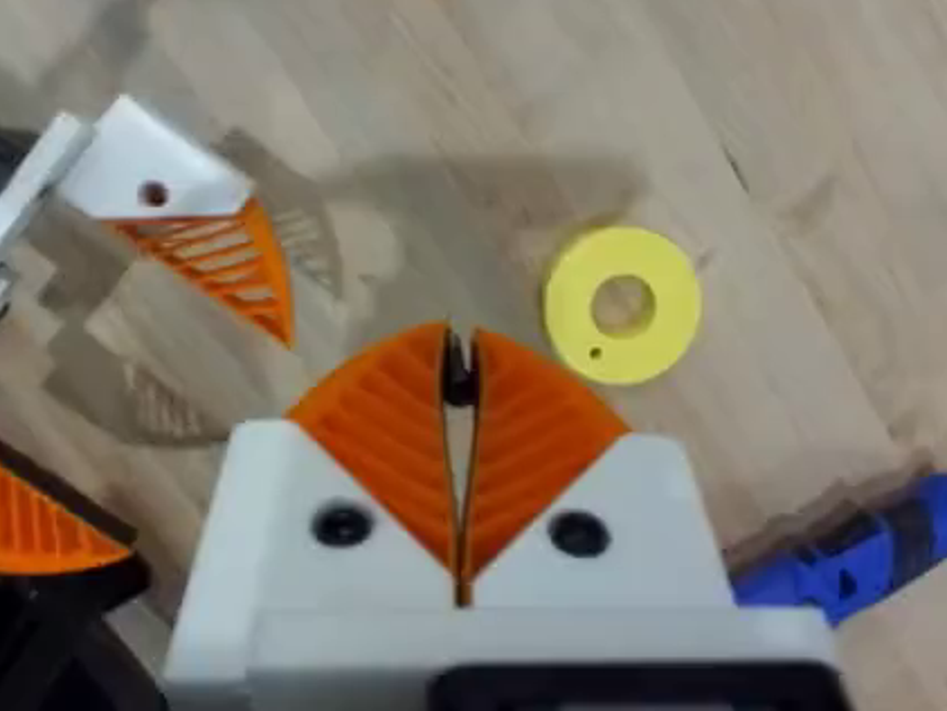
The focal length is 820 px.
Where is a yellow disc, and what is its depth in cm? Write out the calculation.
Pixel: (617, 358)
Opposite edges: (545, 306), (700, 306)
Span in pixels = 700 - 545 = 155 px
True span ~ 8.8 cm
Distance = focal length * true span / span in pixels = 820 * 8.8 / 155 = 46.6 cm
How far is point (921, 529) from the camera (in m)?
0.475
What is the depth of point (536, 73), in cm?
44.8
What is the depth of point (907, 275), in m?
0.487
